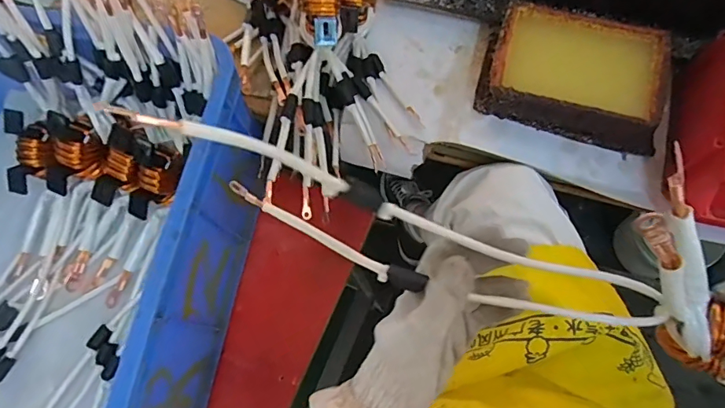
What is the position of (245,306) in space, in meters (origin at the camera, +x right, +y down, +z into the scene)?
(-0.150, 0.135, 0.639)

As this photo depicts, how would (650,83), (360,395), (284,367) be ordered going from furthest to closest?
(284,367)
(650,83)
(360,395)

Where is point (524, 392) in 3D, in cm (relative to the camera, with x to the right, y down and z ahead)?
(15.9, 18.5, 44.5)

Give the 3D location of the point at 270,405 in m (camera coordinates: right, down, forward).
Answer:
(-0.113, 0.251, 0.599)

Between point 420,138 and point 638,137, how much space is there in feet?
0.87

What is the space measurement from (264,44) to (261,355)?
1.315 feet

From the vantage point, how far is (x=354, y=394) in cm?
34.4

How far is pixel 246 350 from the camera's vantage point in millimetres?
624

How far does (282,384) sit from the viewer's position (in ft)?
1.99

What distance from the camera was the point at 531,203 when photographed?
51.0 cm

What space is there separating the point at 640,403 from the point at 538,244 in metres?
0.18

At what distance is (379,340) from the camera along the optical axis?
34.4cm

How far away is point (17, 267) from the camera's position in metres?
0.67

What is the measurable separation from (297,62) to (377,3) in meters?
0.15

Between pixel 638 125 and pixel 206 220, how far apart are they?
507 millimetres

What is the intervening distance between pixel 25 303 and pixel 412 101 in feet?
1.83

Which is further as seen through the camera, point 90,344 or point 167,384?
point 90,344

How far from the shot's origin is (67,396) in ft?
2.02

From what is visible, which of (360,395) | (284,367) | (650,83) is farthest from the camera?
(284,367)

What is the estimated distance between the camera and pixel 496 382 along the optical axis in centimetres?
45.6

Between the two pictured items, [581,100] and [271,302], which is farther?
[271,302]

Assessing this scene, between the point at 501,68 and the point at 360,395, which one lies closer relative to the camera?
the point at 360,395

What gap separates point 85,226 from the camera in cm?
66.3
